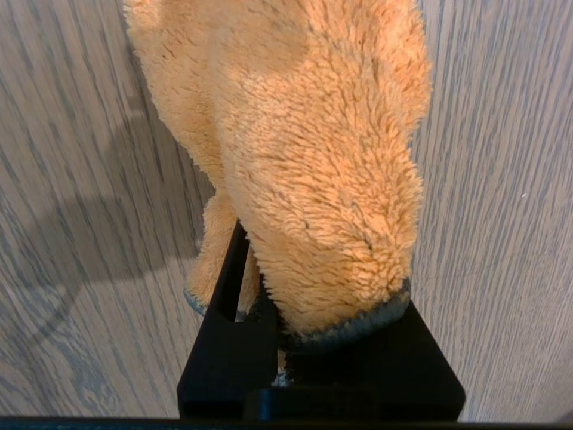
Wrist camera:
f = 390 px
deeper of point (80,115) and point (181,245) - point (181,245)
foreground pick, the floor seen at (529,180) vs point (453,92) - point (453,92)
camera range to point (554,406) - 35 centimeters
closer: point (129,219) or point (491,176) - point (129,219)
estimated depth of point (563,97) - 19 centimeters
